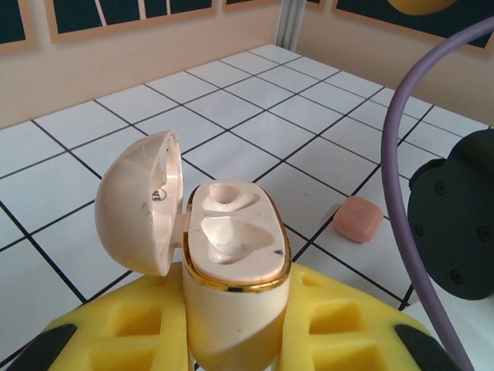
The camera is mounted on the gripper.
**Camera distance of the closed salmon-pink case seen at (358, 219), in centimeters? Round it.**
38

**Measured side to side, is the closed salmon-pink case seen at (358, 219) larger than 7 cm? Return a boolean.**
False

